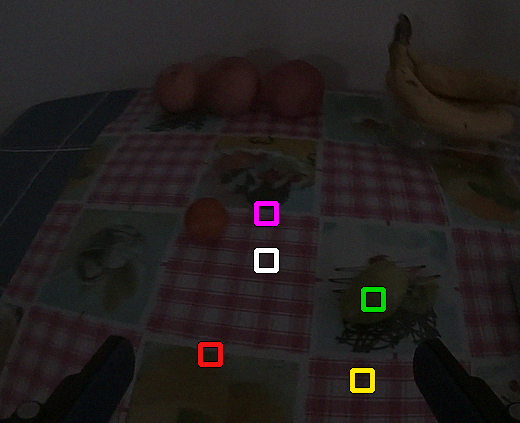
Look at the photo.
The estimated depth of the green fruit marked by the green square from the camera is 21.0 cm.
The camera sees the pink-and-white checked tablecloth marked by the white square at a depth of 27.2 cm.
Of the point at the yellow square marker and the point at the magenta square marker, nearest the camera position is the point at the yellow square marker.
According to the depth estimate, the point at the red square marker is 21.9 cm from the camera.
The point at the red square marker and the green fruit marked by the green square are 11.9 cm apart.
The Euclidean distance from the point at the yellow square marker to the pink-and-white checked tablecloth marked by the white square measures 12.2 cm.
